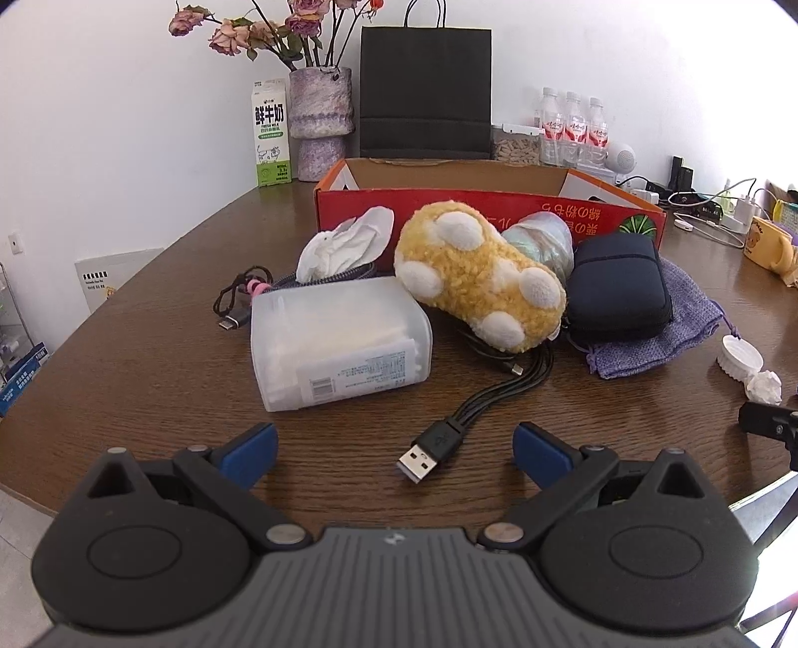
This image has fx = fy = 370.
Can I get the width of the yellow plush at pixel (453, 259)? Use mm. Looks like 50 mm.
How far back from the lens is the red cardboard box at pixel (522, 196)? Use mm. The depth is 270 mm.
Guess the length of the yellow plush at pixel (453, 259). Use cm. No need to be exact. It comes to about 10 cm.
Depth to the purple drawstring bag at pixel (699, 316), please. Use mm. Approximately 168 mm.
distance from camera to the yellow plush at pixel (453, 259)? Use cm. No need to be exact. Roughly 18 cm from the viewpoint.
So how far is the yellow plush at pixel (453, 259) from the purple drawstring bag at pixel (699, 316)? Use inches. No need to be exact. My estimate is 6 in.
